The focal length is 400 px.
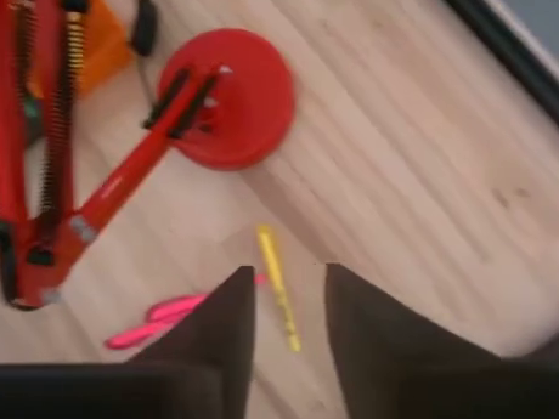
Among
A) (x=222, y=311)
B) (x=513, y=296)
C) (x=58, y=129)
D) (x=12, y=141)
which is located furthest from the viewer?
(x=513, y=296)

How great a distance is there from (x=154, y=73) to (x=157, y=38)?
0.135ft

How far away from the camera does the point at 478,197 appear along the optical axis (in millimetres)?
403

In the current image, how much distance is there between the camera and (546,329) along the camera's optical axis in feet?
1.284

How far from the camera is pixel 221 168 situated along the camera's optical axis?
0.413 meters

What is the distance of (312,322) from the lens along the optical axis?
40.8 cm

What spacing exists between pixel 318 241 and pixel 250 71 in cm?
18.9

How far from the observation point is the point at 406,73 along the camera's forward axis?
41.6 centimetres

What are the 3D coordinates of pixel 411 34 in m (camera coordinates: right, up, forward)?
(0.136, 0.182, 0.418)

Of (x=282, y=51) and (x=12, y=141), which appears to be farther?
(x=282, y=51)

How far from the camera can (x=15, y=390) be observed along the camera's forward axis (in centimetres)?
3.3

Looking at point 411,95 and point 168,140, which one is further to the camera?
point 411,95

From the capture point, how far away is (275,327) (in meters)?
0.410

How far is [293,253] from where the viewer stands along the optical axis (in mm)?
413

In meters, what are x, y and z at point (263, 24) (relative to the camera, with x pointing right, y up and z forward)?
(-0.019, 0.202, 0.431)

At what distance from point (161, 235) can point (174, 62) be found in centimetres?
18.5

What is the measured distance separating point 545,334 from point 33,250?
44.0 cm

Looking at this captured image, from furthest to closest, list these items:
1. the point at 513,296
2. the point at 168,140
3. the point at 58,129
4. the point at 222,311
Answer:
1. the point at 513,296
2. the point at 168,140
3. the point at 58,129
4. the point at 222,311

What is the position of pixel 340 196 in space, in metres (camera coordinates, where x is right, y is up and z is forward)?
(0.063, 0.014, 0.413)

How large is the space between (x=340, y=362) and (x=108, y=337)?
404mm

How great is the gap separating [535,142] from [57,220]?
1.398 feet

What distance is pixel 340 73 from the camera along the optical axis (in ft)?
1.381
